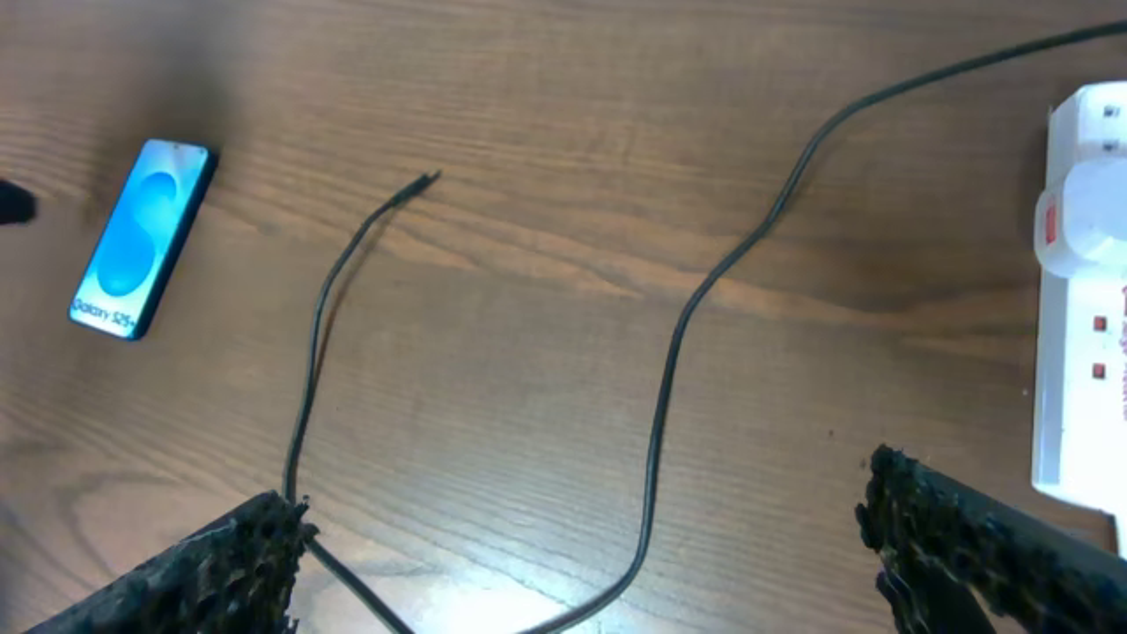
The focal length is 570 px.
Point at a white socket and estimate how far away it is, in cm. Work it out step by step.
Pixel: (1083, 317)
Endpoints: (1078, 88), (1078, 506)
Size in the image = 506 - 88 = 418 px
Physical size: about 20.0 cm
Depth = focal length * physical size / size in the image = 570 * 20.0 / 418 = 27.3 cm
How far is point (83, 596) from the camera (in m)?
0.381
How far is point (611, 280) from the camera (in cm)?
34.3
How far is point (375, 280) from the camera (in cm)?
38.3
